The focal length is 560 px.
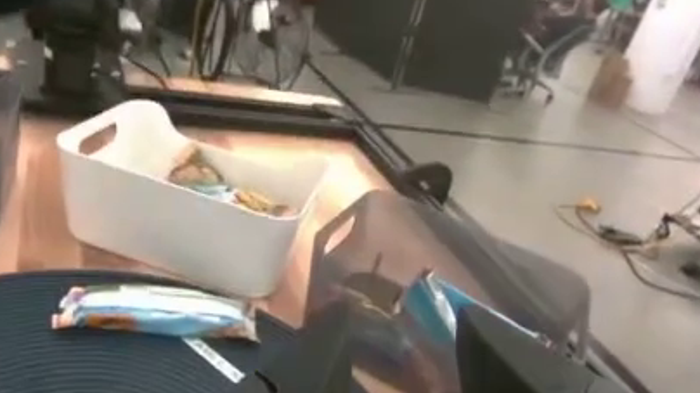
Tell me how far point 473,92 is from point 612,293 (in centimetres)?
215.1

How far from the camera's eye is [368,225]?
0.48 metres

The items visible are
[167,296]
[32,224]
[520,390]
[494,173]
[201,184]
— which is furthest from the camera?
[494,173]

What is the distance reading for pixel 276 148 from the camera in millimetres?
720

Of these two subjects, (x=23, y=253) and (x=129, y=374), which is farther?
(x=23, y=253)

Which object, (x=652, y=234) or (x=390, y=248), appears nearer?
(x=390, y=248)

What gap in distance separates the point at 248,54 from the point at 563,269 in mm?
3294

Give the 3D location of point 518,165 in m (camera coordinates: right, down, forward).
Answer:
(1.078, -0.195, 3.605)

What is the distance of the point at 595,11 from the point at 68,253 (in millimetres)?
5304

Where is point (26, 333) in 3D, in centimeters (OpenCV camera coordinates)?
(-20.3, 8.6, 34.9)

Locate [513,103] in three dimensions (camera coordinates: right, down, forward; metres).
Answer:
(1.418, -0.804, 4.919)

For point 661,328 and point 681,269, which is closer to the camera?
point 661,328

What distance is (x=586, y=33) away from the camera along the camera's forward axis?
4993 mm

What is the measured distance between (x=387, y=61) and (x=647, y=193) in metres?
2.00

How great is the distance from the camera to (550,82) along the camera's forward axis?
5162 mm

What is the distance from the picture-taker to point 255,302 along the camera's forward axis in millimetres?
440

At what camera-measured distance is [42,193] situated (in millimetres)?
495

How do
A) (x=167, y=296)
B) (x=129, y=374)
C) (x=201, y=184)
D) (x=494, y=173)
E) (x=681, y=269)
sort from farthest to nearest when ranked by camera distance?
(x=494, y=173), (x=681, y=269), (x=201, y=184), (x=167, y=296), (x=129, y=374)

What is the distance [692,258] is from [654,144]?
204.9 centimetres

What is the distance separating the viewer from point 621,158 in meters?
4.31

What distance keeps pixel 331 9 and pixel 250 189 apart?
412.8 centimetres

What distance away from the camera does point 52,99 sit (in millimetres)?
621

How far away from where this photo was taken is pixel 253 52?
351.7 cm
